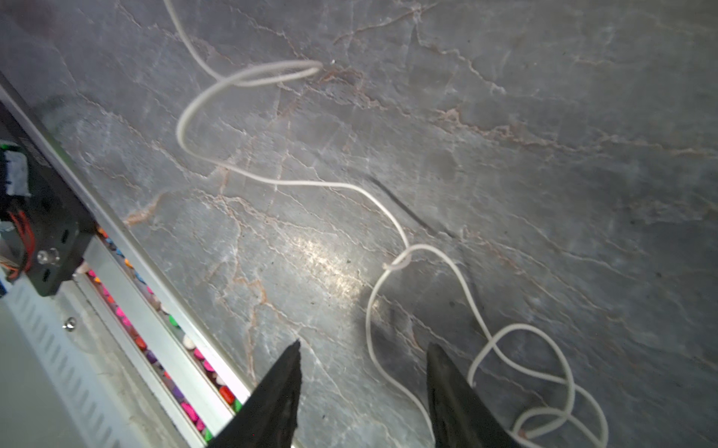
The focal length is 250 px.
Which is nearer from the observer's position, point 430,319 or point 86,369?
point 430,319

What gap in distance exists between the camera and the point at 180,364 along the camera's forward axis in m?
0.165

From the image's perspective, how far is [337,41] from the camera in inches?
5.39

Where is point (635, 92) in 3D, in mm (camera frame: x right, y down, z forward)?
(107, -45, 98)

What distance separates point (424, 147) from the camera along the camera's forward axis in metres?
0.121

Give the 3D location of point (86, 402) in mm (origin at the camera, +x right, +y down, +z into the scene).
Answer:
(-203, 128, 184)

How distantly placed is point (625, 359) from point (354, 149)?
0.457 ft

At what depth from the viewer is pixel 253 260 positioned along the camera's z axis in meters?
0.147

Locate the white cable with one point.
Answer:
[311,183]

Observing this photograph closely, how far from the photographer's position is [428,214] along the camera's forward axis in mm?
119

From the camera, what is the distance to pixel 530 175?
0.108 metres

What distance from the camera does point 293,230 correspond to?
140 mm

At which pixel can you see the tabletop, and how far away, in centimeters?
[544, 155], 10.7 centimeters

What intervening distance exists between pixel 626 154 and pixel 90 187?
0.329 meters

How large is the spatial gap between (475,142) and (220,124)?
150 mm

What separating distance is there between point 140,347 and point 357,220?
185mm

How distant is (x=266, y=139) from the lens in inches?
5.83

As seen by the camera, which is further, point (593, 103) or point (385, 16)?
point (385, 16)

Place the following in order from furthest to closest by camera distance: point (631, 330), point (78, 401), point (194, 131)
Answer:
1. point (78, 401)
2. point (194, 131)
3. point (631, 330)
